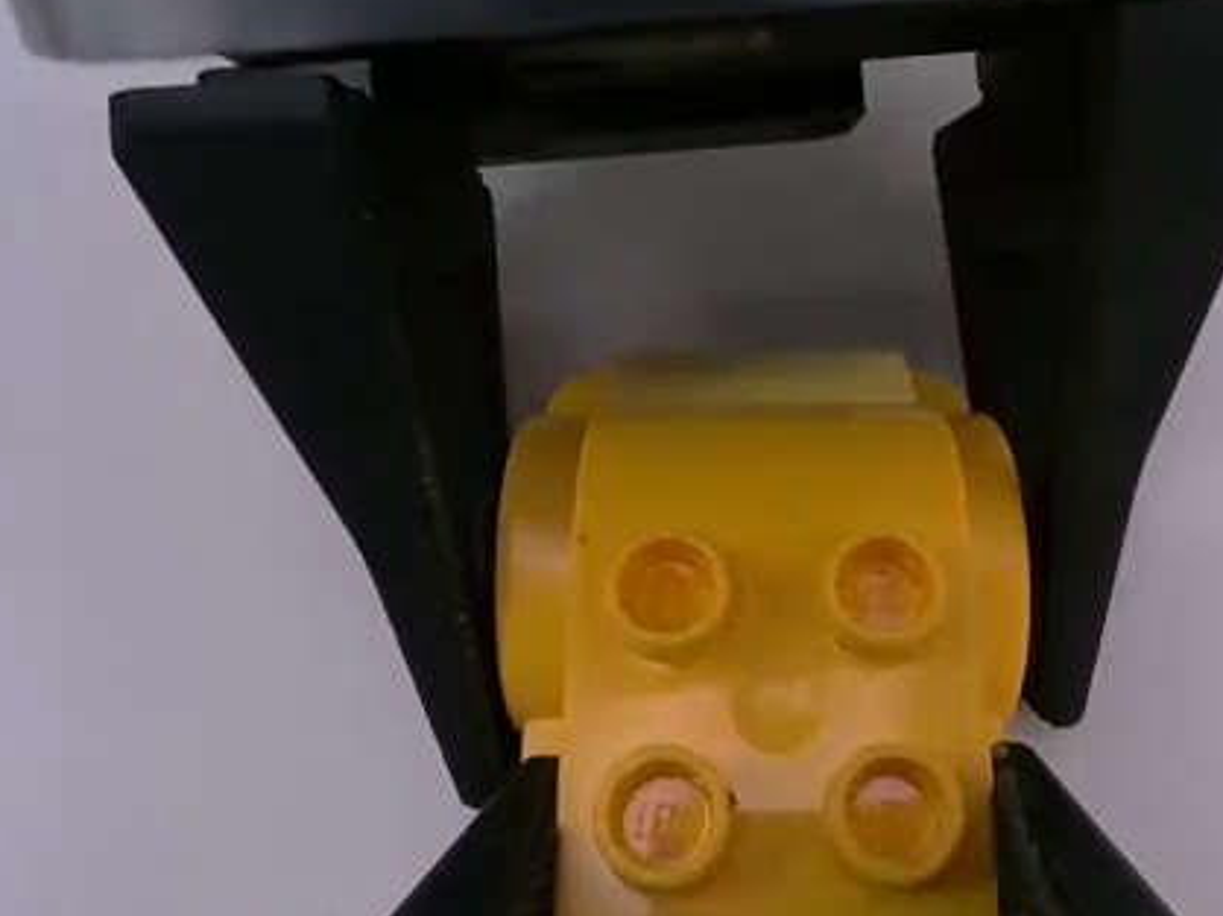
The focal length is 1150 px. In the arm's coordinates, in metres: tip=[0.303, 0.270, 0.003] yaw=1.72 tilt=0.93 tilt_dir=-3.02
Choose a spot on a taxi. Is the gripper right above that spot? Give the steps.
Taxi: pixel (776, 692)
Going straight down, the gripper lands at: (775, 817)
Gap right in the picture ≈ -0.001 m
Gap up in the picture ≈ 0.007 m
Picture right, in the arm's axes = (cos(yaw), sin(yaw)) = (cos(1.72), sin(1.72)) = (-0.149, 0.989)
Picture up, in the arm's axes = (-sin(yaw), cos(yaw)) = (-0.989, -0.149)
Move = gap right * picture right + gap up * picture up = -0.001 * (-0.149, 0.989) + 0.007 * (-0.989, -0.149) = (-0.007, -0.002) m
Goal = tip + move = (0.303, 0.270) + (-0.007, -0.002) = (0.296, 0.268) m
Length of the move = sqrt((-0.007)^2 + (-0.002)^2) = 0.007 m
Lined up (within 0.02 m)? 0.007 < 0.02, so yes
